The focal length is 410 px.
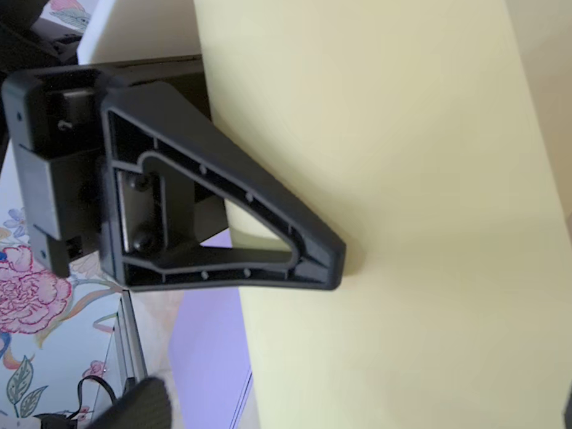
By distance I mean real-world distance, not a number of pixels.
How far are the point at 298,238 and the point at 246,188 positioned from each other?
18 mm

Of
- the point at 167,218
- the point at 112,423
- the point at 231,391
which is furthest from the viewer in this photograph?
the point at 231,391

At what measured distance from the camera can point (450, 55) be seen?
0.303 feet

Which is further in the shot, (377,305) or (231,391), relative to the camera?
(231,391)

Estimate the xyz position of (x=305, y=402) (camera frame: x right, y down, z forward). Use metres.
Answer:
(0.007, 0.051, 0.128)

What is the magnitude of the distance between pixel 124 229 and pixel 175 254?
16mm

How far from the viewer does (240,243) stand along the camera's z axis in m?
0.13

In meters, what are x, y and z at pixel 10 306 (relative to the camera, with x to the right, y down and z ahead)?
(-0.448, 0.139, 0.823)

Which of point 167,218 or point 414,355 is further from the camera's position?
point 167,218

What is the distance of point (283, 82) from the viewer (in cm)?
11.2

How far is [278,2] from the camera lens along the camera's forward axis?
0.11 meters

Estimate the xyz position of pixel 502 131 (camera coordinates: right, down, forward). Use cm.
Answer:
(5.2, -1.9, 9.0)

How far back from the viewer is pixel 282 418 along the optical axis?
0.14 m

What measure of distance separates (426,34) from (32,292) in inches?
34.59

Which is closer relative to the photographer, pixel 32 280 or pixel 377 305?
pixel 377 305

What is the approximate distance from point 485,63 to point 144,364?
2.242ft

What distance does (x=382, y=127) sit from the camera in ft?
0.34

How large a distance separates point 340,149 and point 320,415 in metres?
0.07

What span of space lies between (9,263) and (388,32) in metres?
0.84

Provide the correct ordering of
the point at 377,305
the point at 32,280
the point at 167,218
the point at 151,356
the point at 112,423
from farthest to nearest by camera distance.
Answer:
the point at 32,280
the point at 151,356
the point at 167,218
the point at 377,305
the point at 112,423

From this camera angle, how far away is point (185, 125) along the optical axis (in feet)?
0.38

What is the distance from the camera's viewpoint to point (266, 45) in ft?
0.37

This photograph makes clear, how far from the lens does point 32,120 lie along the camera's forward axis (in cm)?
12.0
